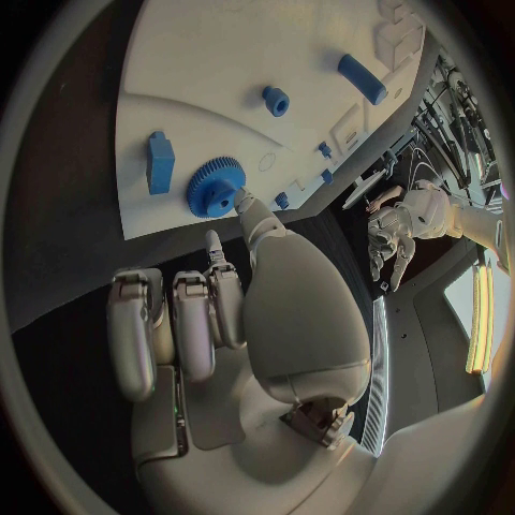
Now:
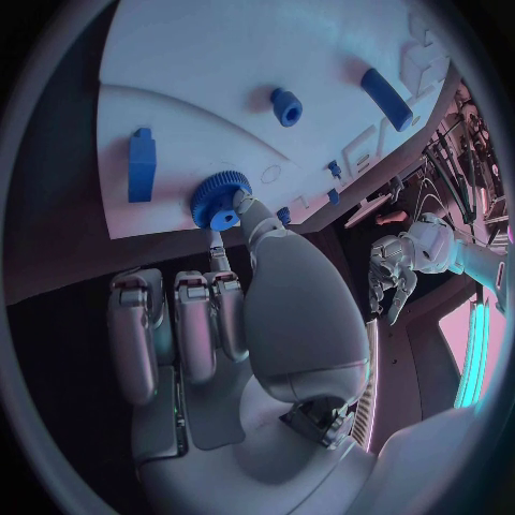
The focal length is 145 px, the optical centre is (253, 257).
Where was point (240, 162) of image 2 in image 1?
[239, 154]
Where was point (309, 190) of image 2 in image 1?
[303, 173]
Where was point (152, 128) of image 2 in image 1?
[165, 130]
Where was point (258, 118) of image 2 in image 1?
[253, 113]
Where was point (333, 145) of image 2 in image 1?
[320, 127]
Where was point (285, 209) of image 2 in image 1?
[283, 194]
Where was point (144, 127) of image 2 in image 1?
[158, 130]
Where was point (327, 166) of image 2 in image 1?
[318, 148]
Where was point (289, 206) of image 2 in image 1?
[286, 191]
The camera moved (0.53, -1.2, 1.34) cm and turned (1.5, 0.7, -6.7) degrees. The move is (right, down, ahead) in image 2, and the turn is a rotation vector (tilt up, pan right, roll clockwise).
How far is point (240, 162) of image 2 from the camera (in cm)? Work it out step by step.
Same point in image 1: (239, 154)
Lens distortion: too large to triangulate
Depth by eye ≈ 10.6 cm
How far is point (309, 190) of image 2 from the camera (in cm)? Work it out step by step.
Same point in image 1: (303, 173)
Lens distortion: too large to triangulate
Depth by eye ≈ 21.5 cm
